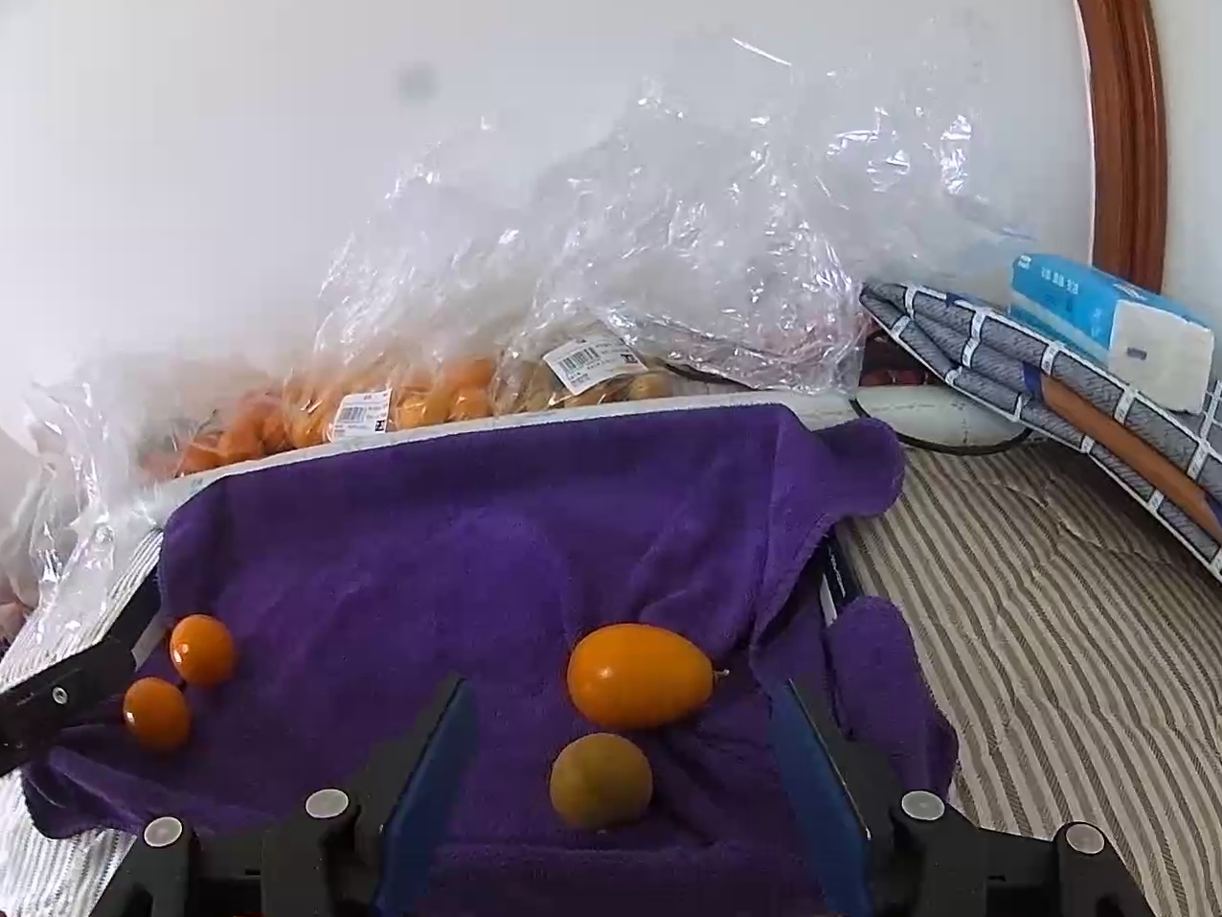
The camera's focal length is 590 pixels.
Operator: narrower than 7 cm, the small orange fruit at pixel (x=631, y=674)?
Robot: Yep
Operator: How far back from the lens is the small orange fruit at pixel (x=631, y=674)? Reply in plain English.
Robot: About 16.2 cm.
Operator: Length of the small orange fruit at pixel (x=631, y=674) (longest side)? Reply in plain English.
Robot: 4.2 cm end to end.
